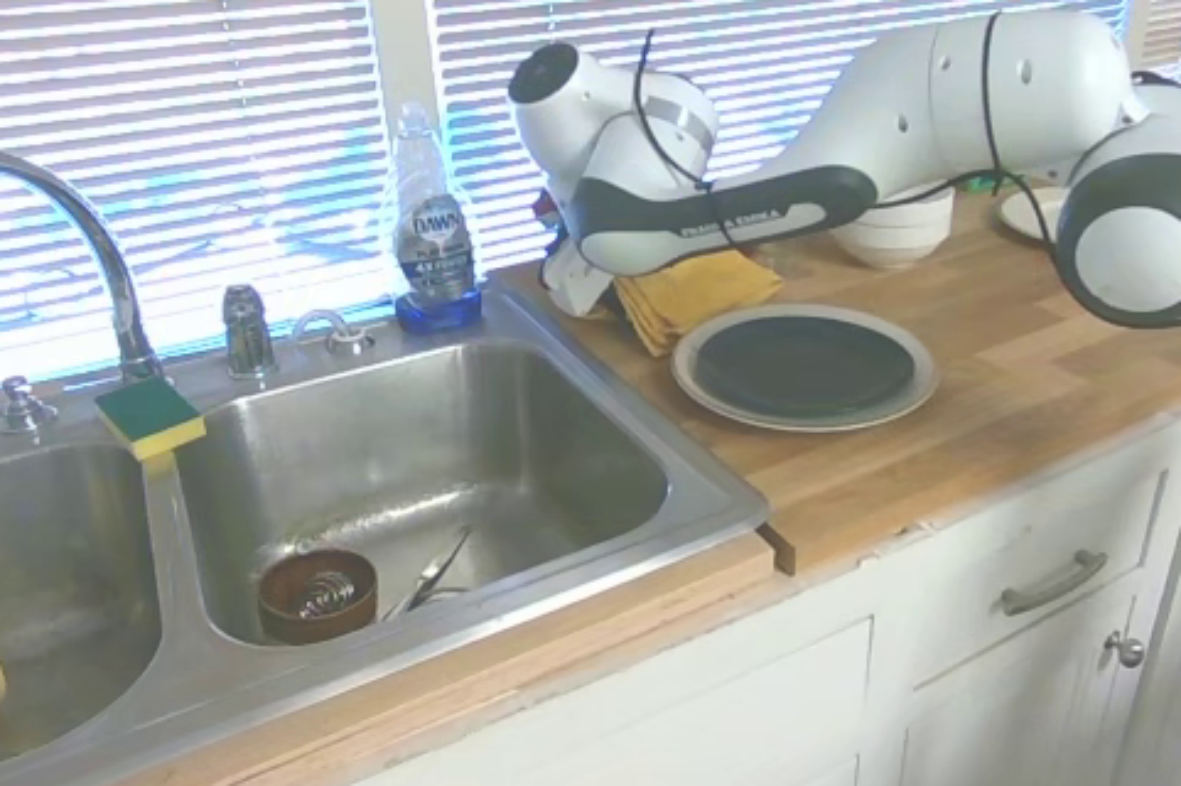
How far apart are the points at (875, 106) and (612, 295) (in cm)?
43.2
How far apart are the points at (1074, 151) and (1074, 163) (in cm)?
2.1
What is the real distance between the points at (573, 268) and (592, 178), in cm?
16.9
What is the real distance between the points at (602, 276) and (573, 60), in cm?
25.0
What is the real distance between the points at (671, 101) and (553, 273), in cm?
22.0
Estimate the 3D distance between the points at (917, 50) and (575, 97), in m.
0.280
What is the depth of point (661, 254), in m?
0.772
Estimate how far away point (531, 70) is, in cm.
81.7
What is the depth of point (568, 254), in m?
0.931
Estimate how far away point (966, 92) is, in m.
0.624
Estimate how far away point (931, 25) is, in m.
0.661
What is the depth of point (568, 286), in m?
0.942
